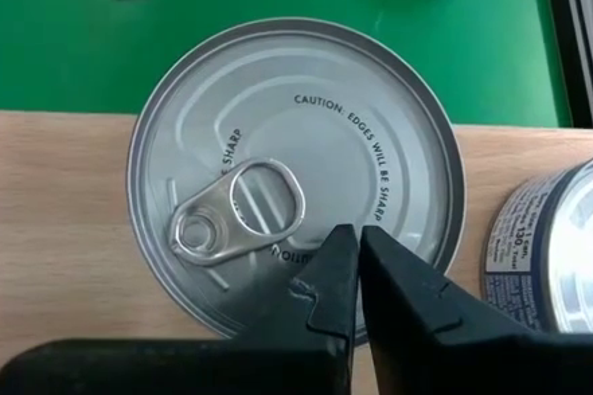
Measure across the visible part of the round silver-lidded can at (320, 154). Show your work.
Physical span: about 8.8 cm
Edge pixels: (130, 212), (445, 117)
Span in the image = sqrt((445 - 130)^2 + (212 - 117)^2) = 329 px
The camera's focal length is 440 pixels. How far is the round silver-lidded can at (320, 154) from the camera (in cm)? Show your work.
Distance = focal length * physical span / span in the image = 440 * 8.8 / 329 = 11.8 cm
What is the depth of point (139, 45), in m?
0.284
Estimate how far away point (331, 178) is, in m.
0.116
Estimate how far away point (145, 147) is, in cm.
10.8
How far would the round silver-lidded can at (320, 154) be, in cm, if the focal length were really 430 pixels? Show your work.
Distance = focal length * physical span / span in the image = 430 * 8.8 / 329 = 11.5 cm
